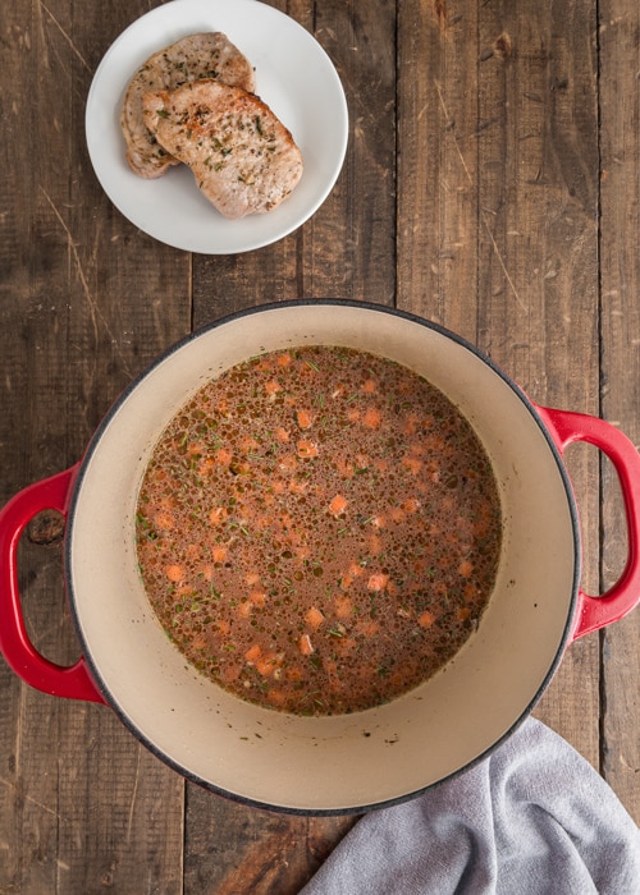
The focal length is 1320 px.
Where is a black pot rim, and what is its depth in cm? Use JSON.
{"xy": [183, 344], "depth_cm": 68.6}
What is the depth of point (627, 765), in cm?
83.0
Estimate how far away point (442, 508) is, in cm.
79.4
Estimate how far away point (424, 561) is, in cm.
79.4
